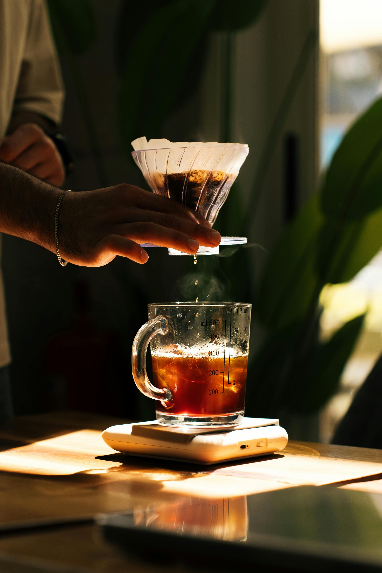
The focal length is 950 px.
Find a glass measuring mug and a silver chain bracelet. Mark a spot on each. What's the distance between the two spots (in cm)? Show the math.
Glass measuring mug: pixel (194, 361), depth ~ 83.4 cm
Silver chain bracelet: pixel (57, 228), depth ~ 86.0 cm
Offset across the image ~ 17.3 cm
Depth offset = 86.0 - 83.4 = 2.6 cm
Straight-line distance = sqrt(offset across the image**2 + depth offset**2) = sqrt(17.3**2 + 2.6**2) = 17.5 cm
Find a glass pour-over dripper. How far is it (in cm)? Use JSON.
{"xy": [192, 176], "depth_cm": 83.7}
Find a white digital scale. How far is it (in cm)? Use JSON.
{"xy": [198, 440], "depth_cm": 80.2}
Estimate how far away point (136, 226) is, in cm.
80.9
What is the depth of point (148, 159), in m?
0.86
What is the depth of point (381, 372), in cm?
113.7
